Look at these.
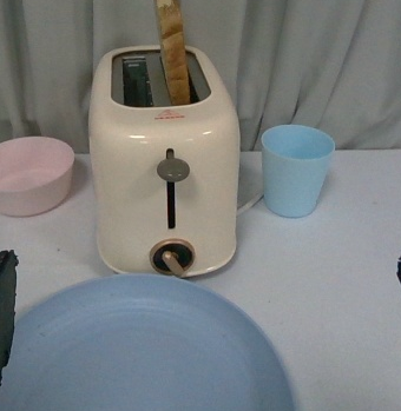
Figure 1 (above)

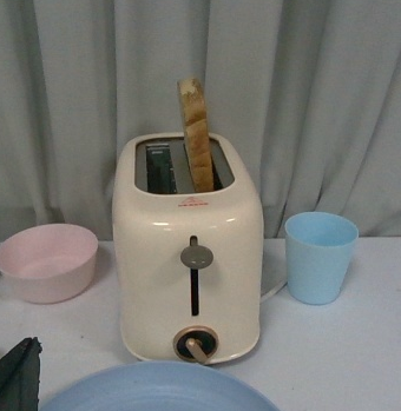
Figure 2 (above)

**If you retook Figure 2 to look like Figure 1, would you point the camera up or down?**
Down

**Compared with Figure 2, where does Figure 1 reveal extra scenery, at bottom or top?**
Bottom

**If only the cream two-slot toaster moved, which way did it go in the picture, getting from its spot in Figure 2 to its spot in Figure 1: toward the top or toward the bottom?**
Toward the top

